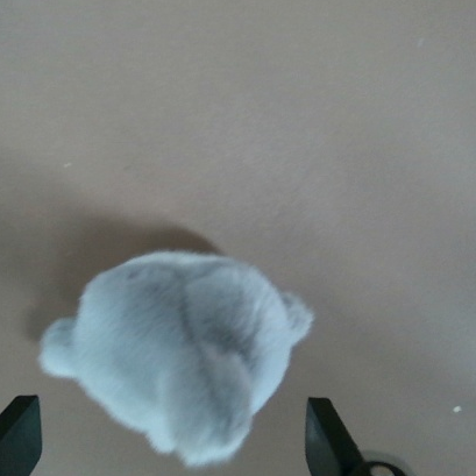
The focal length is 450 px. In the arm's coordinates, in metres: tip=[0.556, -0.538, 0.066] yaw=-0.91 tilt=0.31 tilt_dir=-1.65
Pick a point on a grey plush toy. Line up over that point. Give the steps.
Grey plush toy: pixel (180, 354)
Where the gripper would land: (173, 423)
Gap right in the picture ~ 0.004 m
Gap up in the picture ~ 0.029 m
Picture right, in the arm's axes = (cos(yaw), sin(yaw)) = (cos(-0.91), sin(-0.91)) = (0.614, -0.790)
Picture up, in the arm's axes = (-sin(yaw), cos(yaw)) = (0.790, 0.614)
Move = gap right * picture right + gap up * picture up = 0.004 * (0.614, -0.790) + 0.029 * (0.790, 0.614) = (0.025, 0.015) m
New position = tip + move = (0.556, -0.538) + (0.025, 0.015) = (0.581, -0.523) m
Length of the move = sqrt(0.025**2 + 0.015**2) = 0.029 m
Lined up before moving (within 0.02 m)? 0.029 >= 0.02, so no
